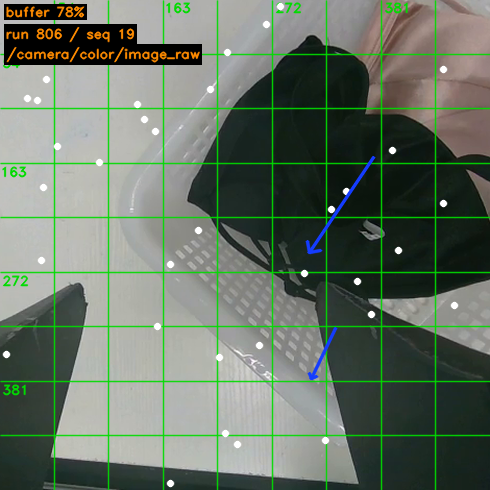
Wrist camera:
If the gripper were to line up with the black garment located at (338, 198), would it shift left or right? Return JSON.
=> {"value": "right"}
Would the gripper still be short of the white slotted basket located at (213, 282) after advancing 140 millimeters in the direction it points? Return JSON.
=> {"value": false}
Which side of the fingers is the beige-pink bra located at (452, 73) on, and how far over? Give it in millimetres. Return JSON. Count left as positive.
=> {"left_mm": -160}
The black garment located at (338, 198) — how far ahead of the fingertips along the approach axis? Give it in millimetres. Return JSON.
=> {"value_mm": 109}
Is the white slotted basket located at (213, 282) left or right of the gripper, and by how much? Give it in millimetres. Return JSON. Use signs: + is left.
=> {"left_mm": -7}
